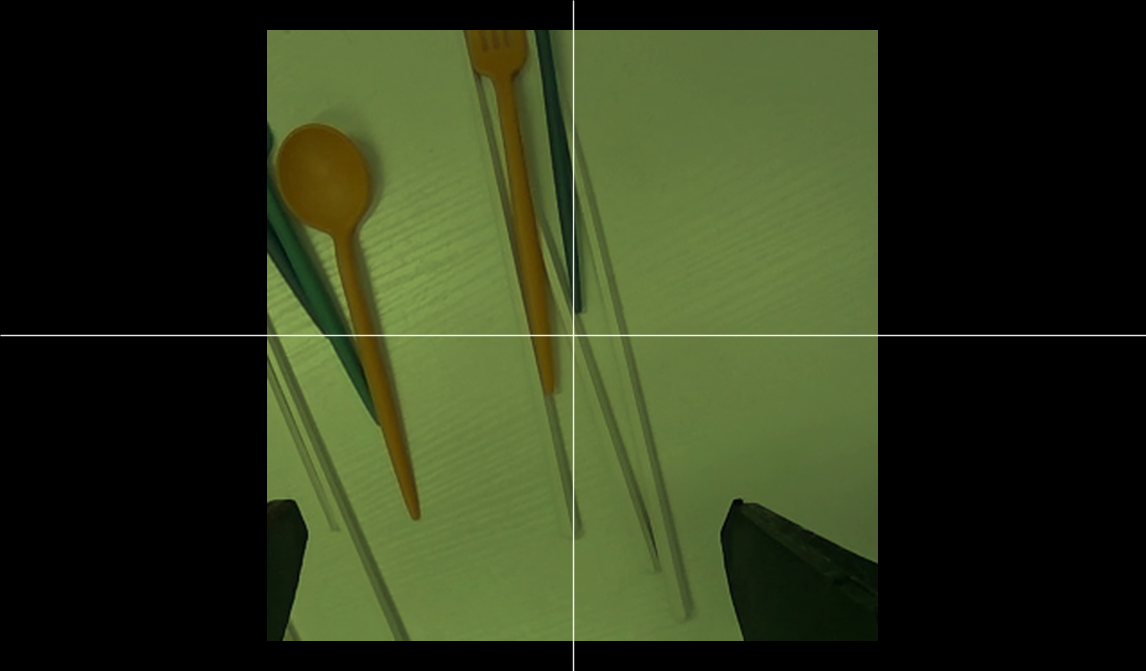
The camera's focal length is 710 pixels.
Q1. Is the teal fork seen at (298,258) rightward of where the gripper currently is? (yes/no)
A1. No.

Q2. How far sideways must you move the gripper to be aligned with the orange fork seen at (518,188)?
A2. Right: 3 mm.

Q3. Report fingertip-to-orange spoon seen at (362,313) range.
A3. 187 mm.

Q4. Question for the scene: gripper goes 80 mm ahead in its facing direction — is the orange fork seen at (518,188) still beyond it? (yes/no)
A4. Yes.

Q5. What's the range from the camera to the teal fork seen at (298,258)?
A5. 314 mm.

